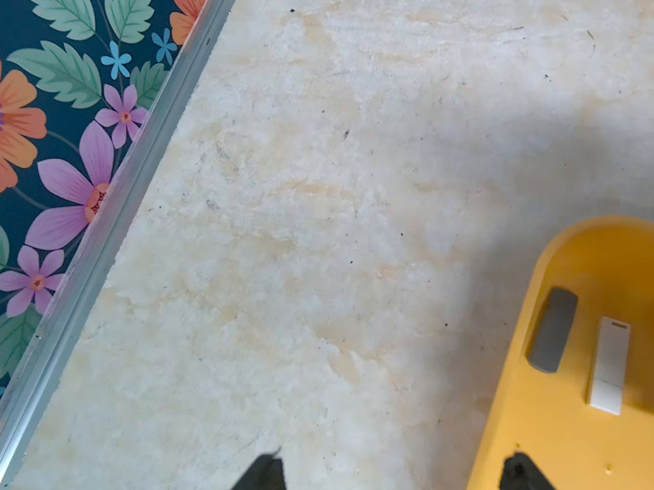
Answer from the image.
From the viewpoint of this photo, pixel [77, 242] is 17 inches away.
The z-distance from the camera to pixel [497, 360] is 10 inches.
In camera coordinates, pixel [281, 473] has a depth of 4 inches.
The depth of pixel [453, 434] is 9 inches.
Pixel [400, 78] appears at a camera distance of 14 inches.
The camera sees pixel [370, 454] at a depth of 10 inches.
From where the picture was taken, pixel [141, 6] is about 18 inches away.
